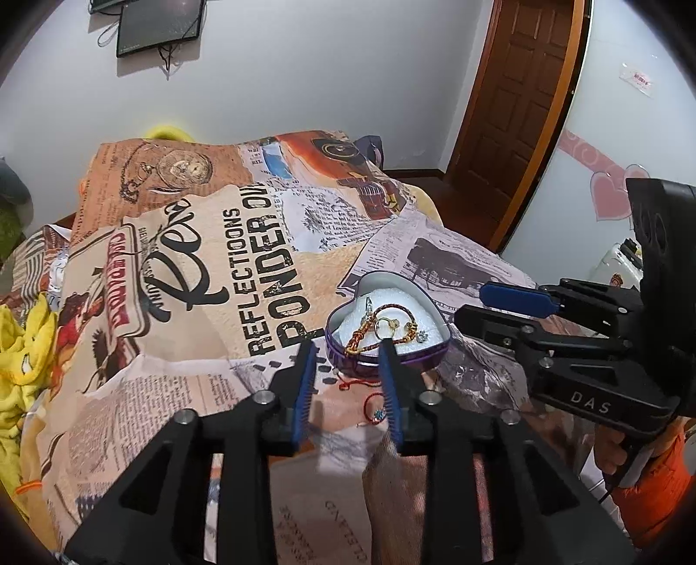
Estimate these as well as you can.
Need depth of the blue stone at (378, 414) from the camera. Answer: Its depth is about 182 millimeters.
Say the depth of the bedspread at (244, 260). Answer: Roughly 286 millimeters from the viewpoint.
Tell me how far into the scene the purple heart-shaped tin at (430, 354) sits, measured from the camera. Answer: The purple heart-shaped tin at (430, 354) sits about 195 millimeters away.
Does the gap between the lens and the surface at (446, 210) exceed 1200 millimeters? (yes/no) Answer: Yes
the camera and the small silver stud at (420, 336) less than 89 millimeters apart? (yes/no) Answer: No
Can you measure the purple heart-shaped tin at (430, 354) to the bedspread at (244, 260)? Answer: That's roughly 218 millimeters.
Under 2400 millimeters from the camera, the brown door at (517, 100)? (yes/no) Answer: Yes
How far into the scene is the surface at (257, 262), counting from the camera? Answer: Looks like 288 millimeters.
